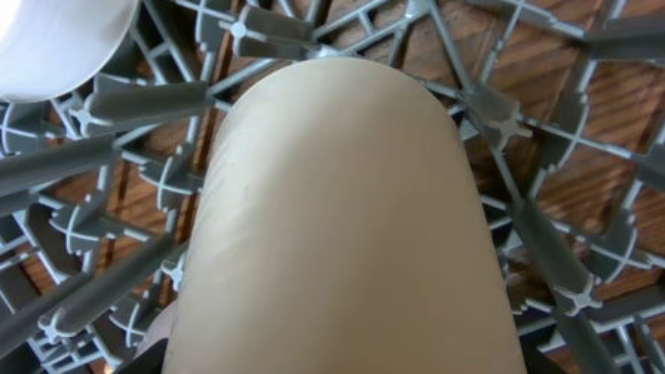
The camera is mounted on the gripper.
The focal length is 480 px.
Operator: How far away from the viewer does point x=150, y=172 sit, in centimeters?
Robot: 20.8 cm, roughly.
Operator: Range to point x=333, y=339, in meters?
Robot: The camera is 0.062 m from point x=333, y=339.
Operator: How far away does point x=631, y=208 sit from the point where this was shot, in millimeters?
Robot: Around 202 mm.
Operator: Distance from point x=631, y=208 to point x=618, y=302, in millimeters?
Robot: Close to 41 mm.
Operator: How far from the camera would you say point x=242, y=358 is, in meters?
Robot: It's roughly 0.063 m from the lens.
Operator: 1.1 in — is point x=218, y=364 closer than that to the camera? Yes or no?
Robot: no
